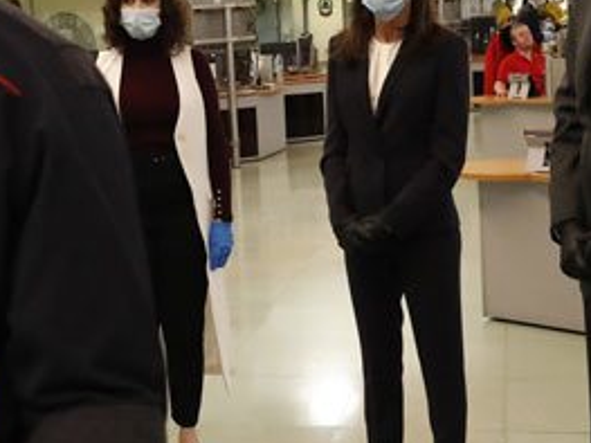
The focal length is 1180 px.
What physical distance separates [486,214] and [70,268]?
17.8ft

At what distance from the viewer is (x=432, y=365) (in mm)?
3437

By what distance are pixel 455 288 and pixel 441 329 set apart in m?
0.13

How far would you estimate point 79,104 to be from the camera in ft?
3.63

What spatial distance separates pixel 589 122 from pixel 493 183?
11.7 ft

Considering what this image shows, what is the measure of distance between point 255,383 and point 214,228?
148 cm

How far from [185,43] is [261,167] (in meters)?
9.36

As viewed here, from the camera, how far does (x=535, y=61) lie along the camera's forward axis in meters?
8.37

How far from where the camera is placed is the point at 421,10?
11.4ft

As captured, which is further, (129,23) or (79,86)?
(129,23)

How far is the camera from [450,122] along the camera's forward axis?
342cm

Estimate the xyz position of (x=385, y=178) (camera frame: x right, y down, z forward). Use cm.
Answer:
(26, -12, 343)

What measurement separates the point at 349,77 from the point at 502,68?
21.0 ft

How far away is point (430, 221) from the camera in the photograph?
11.1 feet

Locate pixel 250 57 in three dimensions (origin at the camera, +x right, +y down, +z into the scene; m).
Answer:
(-0.56, -2.04, 14.56)

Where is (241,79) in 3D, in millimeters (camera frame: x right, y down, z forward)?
(-671, -1756, 14540)

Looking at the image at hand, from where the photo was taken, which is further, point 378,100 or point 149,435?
point 378,100

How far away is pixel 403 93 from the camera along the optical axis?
3414 millimetres

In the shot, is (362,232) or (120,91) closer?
(362,232)

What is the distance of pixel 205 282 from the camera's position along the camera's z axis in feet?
13.2

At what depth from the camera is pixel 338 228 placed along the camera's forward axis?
11.4ft

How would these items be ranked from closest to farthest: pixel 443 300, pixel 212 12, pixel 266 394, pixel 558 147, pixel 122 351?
1. pixel 122 351
2. pixel 558 147
3. pixel 443 300
4. pixel 266 394
5. pixel 212 12

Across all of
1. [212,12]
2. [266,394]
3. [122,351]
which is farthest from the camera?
[212,12]
